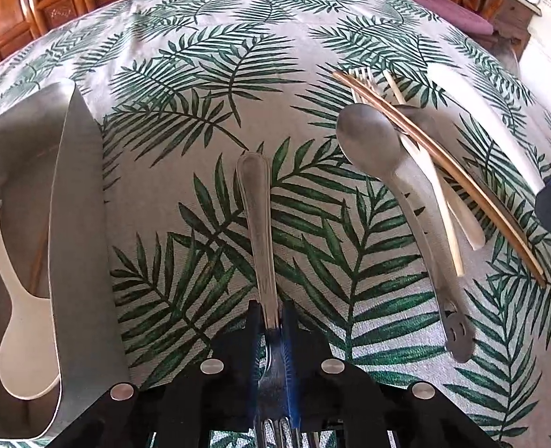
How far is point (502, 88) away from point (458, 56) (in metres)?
0.070

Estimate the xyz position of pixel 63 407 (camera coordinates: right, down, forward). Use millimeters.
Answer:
(-67, 57, 60)

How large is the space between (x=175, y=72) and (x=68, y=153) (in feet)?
0.486

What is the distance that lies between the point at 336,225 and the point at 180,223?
3.28 inches

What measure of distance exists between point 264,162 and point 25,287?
0.562ft

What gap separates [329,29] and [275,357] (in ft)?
1.066

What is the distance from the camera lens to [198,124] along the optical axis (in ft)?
0.622

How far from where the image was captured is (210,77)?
219 millimetres

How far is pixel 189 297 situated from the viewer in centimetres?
13.2

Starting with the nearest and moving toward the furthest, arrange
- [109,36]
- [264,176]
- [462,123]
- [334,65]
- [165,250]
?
[165,250], [264,176], [462,123], [334,65], [109,36]

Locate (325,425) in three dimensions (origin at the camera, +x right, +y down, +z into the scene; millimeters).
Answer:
(13, 52, 62)

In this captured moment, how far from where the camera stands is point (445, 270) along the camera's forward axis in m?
0.140

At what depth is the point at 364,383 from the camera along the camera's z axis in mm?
69

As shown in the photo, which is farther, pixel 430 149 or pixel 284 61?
pixel 284 61

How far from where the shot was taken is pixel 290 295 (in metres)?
0.134

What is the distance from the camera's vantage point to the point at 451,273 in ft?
0.456

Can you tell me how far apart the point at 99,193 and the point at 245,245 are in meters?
0.097

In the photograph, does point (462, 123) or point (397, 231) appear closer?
point (397, 231)

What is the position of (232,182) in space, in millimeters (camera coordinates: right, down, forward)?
(-24, -24, 165)

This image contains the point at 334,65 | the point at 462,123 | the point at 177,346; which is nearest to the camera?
the point at 177,346

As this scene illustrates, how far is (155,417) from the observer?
0.062 m

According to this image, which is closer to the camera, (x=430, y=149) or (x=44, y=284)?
(x=44, y=284)

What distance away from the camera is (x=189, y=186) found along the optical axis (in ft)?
0.536
